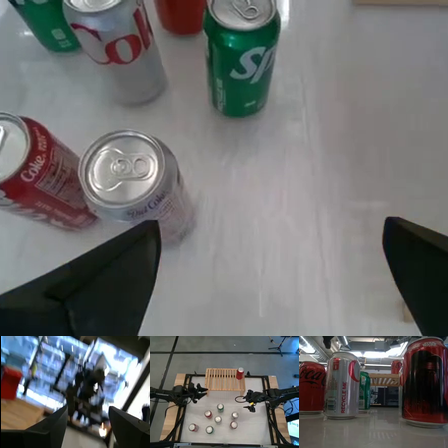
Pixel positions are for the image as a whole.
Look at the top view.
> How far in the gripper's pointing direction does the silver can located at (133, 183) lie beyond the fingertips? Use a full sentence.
The remaining forward travel before the fingers are even with the silver can located at (133, 183) is 9.4cm.
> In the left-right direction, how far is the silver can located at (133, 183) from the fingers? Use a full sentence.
The side offset from the fingertips to the silver can located at (133, 183) works out to 7.8cm to the left.
